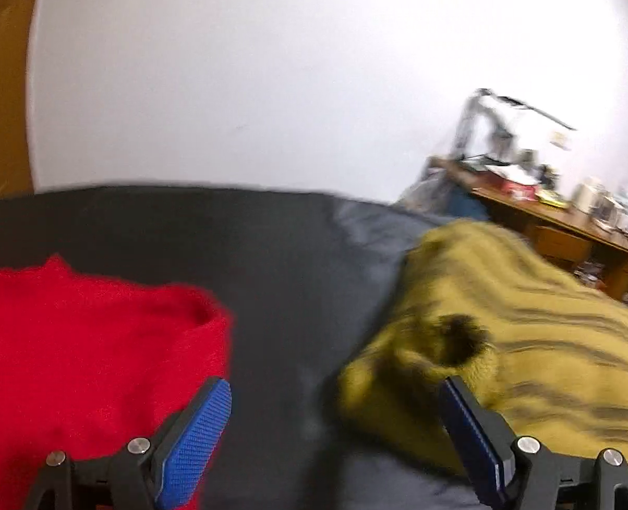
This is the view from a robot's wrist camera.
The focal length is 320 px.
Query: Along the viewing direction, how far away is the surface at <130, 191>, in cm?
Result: approximately 31.0 centimeters
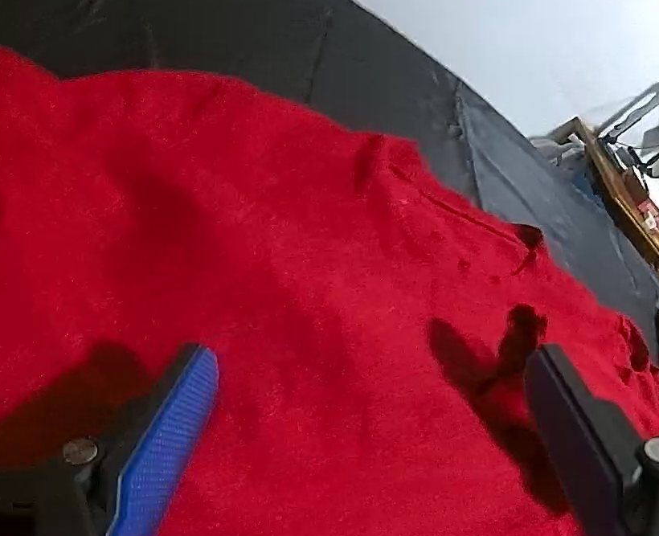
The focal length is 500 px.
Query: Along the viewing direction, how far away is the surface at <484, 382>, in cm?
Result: approximately 23.2 centimeters
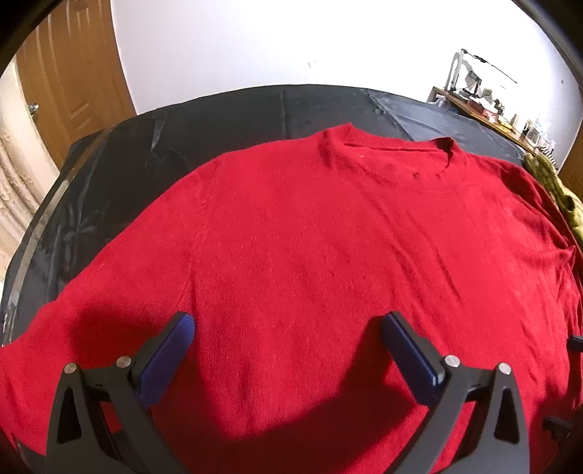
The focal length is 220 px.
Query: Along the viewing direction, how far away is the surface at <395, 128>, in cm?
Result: approximately 23.8 centimeters
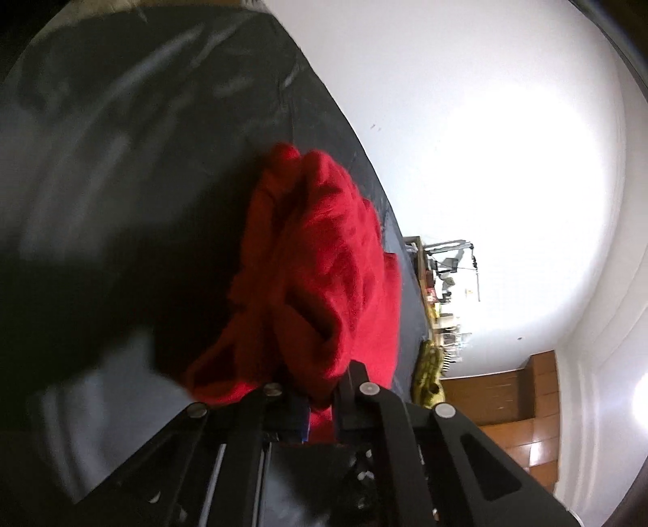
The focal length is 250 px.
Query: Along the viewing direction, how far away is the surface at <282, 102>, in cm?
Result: approximately 21.4 centimeters
